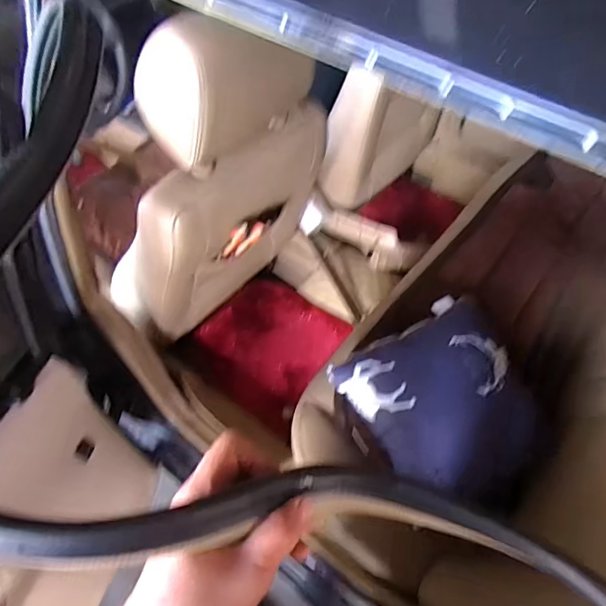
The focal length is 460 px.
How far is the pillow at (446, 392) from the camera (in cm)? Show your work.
Opposite edges: (397, 332), (506, 512)
Real size ≈ 41.7 cm
Size in the image = √((506 − 397)² + (512 − 332)²) = 210 px
Depth = focal length × real size / size in the image = 460 × 41.7 / 210 = 91.3 cm
